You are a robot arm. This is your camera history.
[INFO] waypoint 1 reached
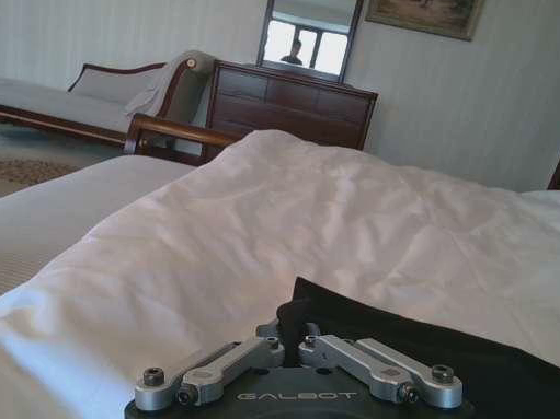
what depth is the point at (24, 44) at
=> 3.60 m
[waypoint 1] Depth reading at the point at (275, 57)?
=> 3.47 m
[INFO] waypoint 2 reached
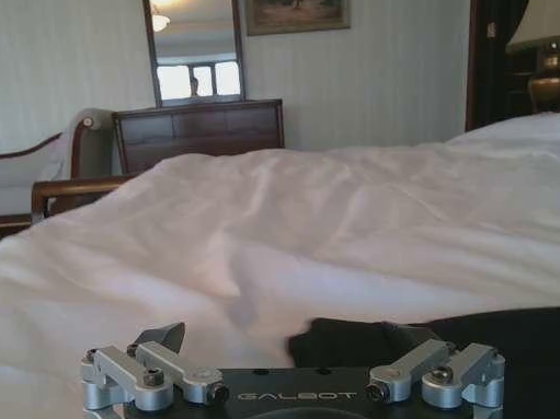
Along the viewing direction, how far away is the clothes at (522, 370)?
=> 0.21 m
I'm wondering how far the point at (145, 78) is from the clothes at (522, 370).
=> 3.52 m
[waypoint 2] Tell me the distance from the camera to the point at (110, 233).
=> 0.44 m
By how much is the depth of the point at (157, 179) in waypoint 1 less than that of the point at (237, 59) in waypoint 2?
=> 2.02 m
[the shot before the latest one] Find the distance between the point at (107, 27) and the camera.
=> 3.52 m
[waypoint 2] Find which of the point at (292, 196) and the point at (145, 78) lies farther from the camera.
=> the point at (145, 78)
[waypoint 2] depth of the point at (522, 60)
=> 3.38 m
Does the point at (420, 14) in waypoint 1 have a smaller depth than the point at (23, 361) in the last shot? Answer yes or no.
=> no
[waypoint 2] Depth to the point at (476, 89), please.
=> 3.50 m
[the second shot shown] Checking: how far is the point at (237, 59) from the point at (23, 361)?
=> 3.41 m
